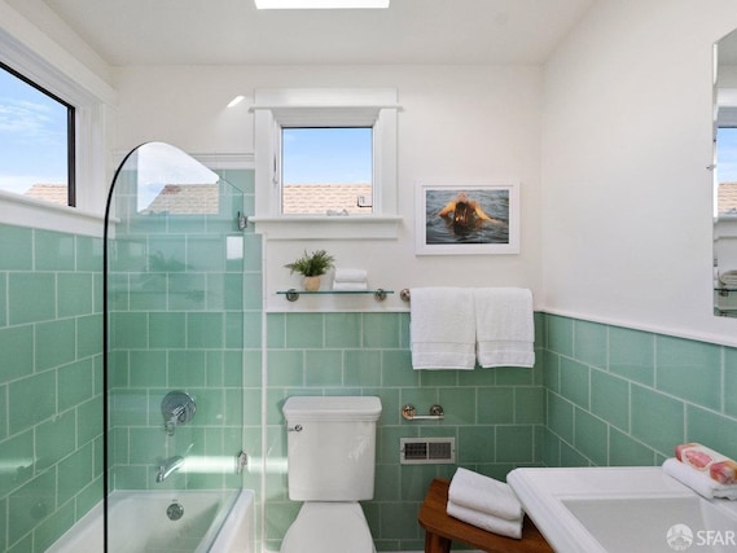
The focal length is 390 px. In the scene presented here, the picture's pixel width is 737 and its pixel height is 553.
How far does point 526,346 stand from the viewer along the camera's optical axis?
1776 millimetres

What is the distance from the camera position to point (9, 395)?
49.2 inches

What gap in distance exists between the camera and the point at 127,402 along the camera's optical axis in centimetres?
103

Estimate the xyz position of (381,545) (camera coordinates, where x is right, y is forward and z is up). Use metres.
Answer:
(0.06, 1.86, -1.30)

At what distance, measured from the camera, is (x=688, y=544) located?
877mm

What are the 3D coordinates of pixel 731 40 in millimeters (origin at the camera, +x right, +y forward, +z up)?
(895, 974, 583)

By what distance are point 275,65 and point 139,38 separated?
0.58 metres

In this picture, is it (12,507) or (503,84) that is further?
(503,84)

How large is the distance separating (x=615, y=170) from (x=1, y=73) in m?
2.22

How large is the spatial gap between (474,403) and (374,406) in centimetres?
51

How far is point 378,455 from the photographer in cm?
187

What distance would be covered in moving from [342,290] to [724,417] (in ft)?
4.36

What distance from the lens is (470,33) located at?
166 cm

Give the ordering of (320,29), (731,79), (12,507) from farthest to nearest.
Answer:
(320,29), (12,507), (731,79)

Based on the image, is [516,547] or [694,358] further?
[516,547]

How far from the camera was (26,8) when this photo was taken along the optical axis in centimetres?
137

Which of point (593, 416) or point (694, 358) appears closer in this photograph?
point (694, 358)

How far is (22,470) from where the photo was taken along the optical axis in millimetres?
1291

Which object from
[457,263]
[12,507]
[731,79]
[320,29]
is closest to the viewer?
[731,79]

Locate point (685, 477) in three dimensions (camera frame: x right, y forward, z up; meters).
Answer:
(0.78, 0.97, -0.49)

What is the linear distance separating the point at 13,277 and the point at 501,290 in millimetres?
1889

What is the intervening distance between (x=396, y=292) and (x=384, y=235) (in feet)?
0.94

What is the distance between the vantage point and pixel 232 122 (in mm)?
1878
